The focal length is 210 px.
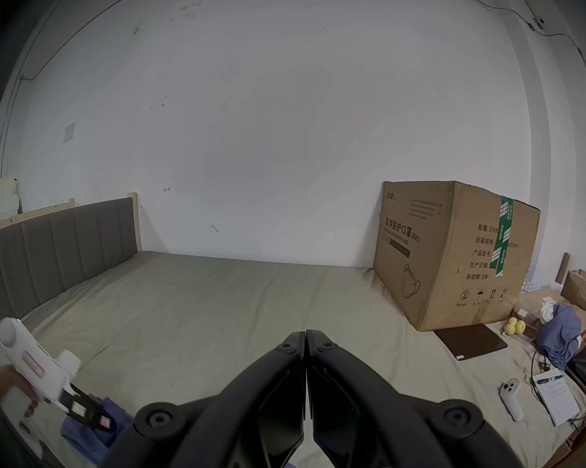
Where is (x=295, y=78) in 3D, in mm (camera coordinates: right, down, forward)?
(-2, -850, 951)

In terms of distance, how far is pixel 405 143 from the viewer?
98.9cm

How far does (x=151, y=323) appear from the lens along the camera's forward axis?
0.534m

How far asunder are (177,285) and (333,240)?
82.1 centimetres

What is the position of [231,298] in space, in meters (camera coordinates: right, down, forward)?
(-0.233, 0.240, 0.749)

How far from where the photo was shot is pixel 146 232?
119.0 centimetres

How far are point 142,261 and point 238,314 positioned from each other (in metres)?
0.785

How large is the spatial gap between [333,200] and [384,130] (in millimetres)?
489

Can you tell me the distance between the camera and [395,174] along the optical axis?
3.399 feet

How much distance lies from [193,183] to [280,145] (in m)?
0.540

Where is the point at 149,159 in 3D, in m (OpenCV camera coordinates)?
(-0.919, -0.476, 1.088)

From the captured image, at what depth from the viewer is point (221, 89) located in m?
0.983

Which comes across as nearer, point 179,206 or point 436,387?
point 436,387

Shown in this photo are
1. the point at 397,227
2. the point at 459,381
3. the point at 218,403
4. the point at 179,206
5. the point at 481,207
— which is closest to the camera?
the point at 218,403

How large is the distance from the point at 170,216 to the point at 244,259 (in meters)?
0.539

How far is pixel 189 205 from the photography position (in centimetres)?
114.1

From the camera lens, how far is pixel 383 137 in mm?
994

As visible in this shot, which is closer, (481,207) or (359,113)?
(481,207)

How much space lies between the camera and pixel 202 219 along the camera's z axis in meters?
1.155

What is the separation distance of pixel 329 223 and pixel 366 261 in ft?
1.036

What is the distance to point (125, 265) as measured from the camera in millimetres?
924

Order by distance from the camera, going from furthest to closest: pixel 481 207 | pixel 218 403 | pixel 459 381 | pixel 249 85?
pixel 249 85
pixel 481 207
pixel 459 381
pixel 218 403

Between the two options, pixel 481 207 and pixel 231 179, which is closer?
pixel 481 207
